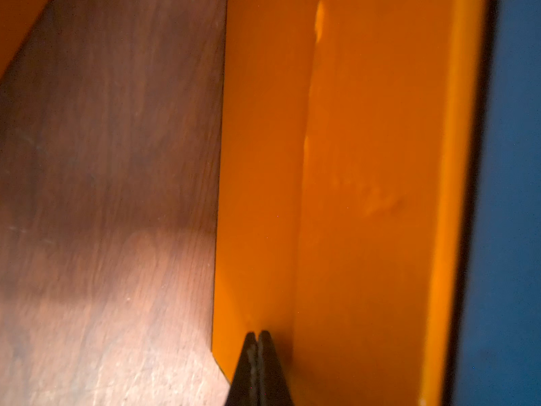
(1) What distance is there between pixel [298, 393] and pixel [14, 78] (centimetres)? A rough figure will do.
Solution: Estimated: 16 cm.
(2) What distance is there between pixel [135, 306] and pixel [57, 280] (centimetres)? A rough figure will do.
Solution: Estimated: 4 cm.
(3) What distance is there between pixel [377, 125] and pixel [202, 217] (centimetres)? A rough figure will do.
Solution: Estimated: 11 cm.
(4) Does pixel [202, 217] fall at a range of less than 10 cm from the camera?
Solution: Nope.
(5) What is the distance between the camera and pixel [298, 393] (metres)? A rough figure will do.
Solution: 0.08 m.
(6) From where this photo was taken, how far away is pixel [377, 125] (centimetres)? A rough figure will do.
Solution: Its depth is about 6 cm.
